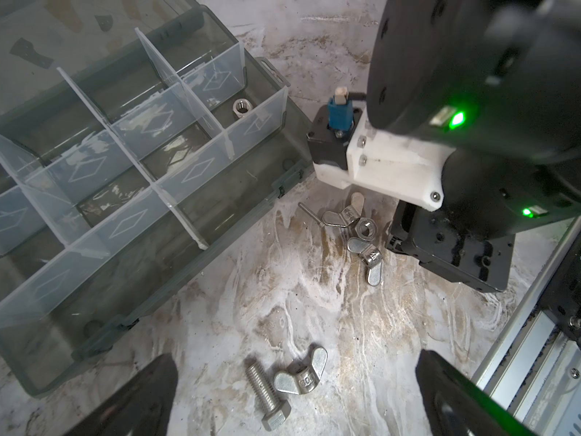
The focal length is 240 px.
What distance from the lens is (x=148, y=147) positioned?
26.3 cm

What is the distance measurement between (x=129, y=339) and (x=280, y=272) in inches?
5.84

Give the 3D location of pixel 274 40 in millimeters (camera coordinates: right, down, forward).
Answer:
(-20, -212, 327)

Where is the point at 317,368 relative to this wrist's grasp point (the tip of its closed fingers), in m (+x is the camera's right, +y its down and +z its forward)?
(0.023, 0.079, 0.134)

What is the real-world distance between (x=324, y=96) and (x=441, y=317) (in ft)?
0.91

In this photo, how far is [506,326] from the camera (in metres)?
0.26

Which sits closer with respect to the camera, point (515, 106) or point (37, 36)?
point (515, 106)

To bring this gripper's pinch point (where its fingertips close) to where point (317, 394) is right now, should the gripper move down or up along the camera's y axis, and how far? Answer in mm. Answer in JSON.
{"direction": "down", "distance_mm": 103}

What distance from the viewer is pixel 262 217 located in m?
0.27

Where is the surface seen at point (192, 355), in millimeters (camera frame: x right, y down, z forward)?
(-91, 120, 229)

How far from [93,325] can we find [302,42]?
0.38 metres

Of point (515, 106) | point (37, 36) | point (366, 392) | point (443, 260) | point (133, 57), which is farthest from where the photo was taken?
point (37, 36)

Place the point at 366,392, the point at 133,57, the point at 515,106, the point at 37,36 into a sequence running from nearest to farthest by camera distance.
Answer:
the point at 515,106 < the point at 366,392 < the point at 133,57 < the point at 37,36

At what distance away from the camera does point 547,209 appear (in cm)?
10.5

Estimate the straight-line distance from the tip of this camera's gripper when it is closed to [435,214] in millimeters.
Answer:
119

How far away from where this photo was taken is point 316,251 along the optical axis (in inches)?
10.36

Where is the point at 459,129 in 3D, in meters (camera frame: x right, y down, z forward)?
(0.046, -0.022, 0.066)

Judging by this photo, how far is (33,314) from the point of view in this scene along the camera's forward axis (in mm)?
204

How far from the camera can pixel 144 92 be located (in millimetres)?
288

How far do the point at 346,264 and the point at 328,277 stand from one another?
0.077 feet

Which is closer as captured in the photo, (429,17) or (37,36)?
(429,17)

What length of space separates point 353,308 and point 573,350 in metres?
0.26

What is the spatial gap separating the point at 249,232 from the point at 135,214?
0.332 ft

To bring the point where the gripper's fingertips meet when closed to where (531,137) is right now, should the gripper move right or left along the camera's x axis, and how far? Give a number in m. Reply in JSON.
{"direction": "right", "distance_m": 0.062}

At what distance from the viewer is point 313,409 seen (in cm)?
22.5

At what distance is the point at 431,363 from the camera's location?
0.268ft

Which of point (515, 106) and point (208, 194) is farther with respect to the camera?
point (208, 194)
